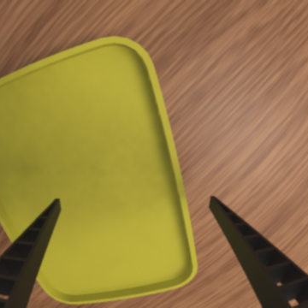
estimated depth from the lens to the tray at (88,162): 16.6 cm
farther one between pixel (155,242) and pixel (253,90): Pixel (155,242)
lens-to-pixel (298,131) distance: 18.2 cm
